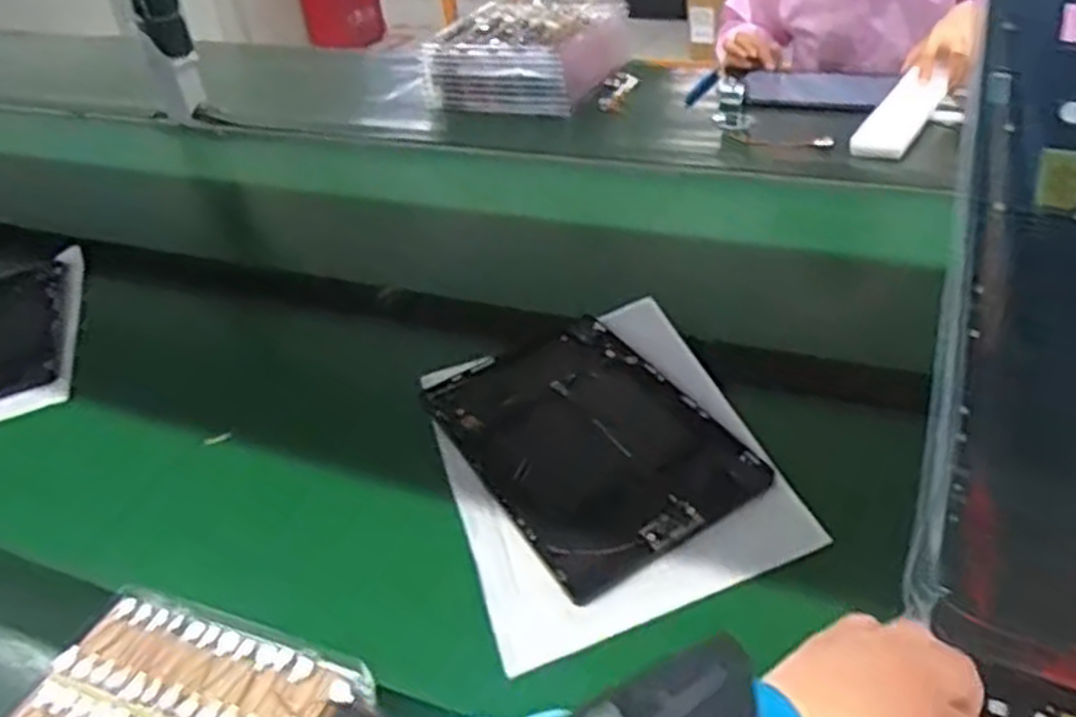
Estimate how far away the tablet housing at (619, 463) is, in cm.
63.4
